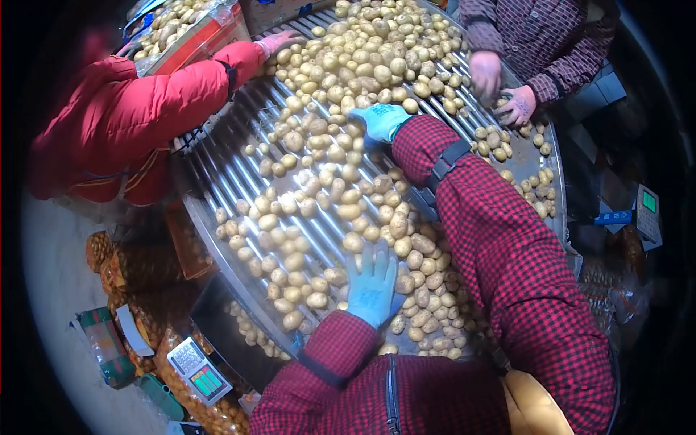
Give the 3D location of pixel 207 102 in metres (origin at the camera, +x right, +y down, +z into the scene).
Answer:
(-0.291, -0.229, 0.302)

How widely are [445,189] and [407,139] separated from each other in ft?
0.30

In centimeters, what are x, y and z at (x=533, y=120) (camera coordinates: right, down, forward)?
(54.0, -31.9, 48.2)

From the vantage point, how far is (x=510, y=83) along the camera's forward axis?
0.48 meters

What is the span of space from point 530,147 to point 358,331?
0.67m

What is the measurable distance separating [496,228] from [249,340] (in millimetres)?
853

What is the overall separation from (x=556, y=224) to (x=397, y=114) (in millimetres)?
566

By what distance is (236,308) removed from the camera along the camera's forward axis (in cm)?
69.6

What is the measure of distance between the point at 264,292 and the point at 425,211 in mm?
402

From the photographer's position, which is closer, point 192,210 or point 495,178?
point 495,178

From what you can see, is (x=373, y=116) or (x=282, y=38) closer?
(x=373, y=116)

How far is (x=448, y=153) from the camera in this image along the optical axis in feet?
0.91

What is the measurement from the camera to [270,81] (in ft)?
1.58

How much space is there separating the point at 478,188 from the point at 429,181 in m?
0.08

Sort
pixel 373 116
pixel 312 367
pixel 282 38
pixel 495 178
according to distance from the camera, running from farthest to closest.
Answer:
pixel 282 38 > pixel 373 116 > pixel 312 367 > pixel 495 178

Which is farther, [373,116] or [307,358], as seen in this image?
[373,116]

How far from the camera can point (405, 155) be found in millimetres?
315

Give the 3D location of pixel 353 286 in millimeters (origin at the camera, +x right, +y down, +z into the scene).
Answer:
(-13, 122, 411)

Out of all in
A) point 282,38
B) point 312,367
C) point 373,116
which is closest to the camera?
point 312,367

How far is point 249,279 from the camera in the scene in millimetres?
467

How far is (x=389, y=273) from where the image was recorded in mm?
432

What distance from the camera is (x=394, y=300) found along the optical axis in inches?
16.92

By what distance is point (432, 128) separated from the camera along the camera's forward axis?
28.8 centimetres
